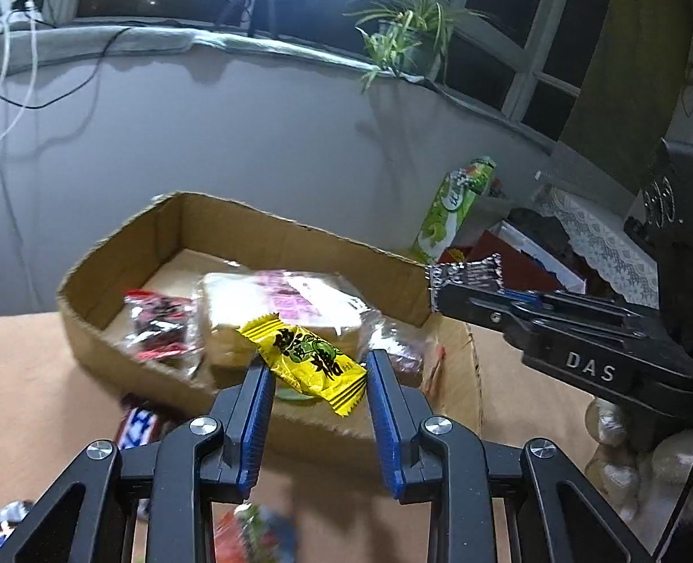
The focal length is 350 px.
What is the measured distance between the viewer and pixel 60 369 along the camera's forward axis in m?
0.171

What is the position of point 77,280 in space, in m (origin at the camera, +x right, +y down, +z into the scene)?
(-0.162, 0.001, 0.168)

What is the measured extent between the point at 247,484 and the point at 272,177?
2.095 ft

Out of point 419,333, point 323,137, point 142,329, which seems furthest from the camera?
point 323,137

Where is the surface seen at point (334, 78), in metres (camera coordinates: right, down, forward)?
(-0.017, -0.368, 0.566)

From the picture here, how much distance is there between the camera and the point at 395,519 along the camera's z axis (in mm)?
181

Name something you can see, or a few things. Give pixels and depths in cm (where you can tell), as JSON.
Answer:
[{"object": "round jelly cup", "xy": [256, 541], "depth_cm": 13.5}, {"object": "yellow candy", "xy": [303, 361], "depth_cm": 11.3}, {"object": "darker wrapped snack", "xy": [394, 346]}, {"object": "red-and-black packet", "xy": [159, 326], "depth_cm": 18.8}, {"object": "chocolate bar", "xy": [139, 426], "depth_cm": 15.6}]

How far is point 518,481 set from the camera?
0.067 m

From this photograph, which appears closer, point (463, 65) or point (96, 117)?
point (96, 117)

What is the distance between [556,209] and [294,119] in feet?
3.184

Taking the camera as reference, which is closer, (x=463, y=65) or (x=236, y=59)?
(x=236, y=59)

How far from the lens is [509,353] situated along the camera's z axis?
34.5 cm

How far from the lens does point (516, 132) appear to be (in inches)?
34.03

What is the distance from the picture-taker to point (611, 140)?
3.386ft

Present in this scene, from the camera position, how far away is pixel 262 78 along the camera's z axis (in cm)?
50.9

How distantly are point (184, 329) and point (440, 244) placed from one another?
2.604 ft

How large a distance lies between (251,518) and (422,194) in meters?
0.839

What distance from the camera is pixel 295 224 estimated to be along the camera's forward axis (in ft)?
0.946
